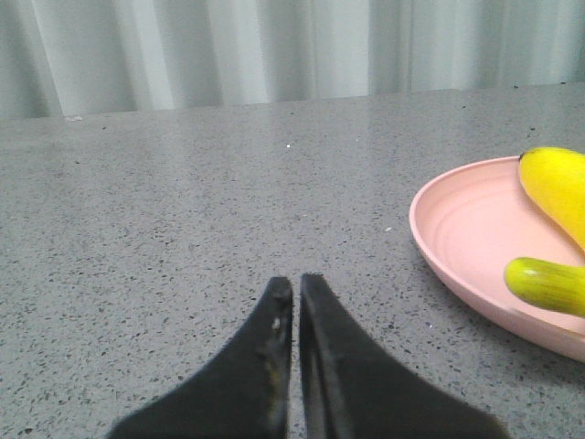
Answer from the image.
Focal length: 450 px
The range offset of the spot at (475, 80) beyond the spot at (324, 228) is 12.5 inches.
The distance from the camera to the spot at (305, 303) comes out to 3.8 inches.
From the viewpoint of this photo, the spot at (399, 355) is 8.0 inches away.
